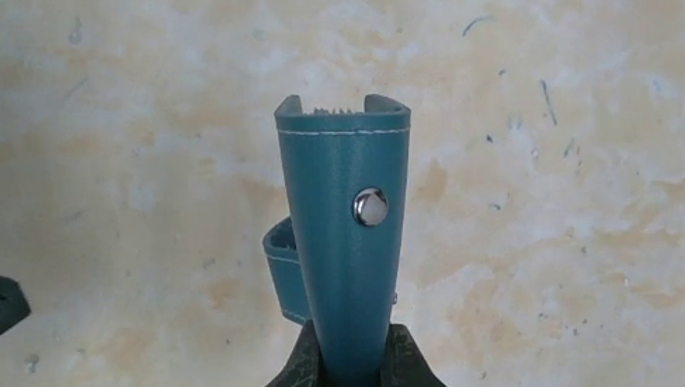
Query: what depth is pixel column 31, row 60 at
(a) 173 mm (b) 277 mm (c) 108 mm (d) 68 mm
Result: b
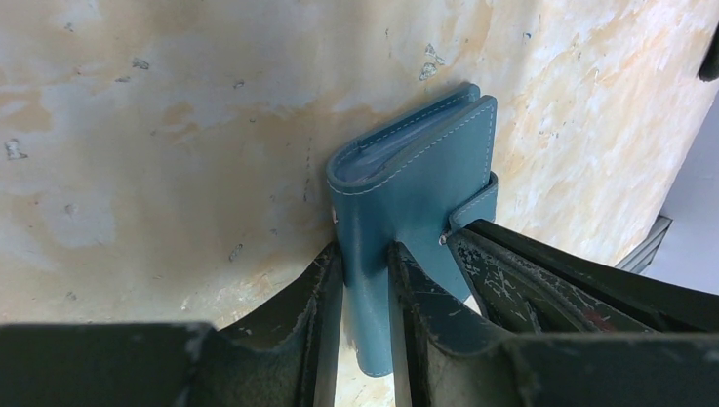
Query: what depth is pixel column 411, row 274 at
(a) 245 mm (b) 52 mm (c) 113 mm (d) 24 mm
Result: c
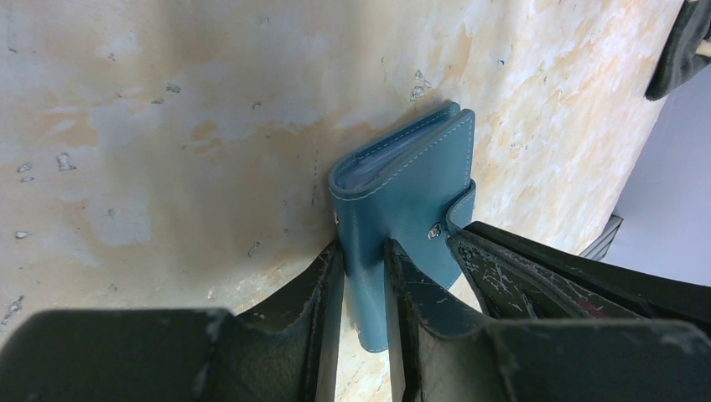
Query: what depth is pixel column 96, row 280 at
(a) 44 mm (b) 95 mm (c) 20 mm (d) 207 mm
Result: b
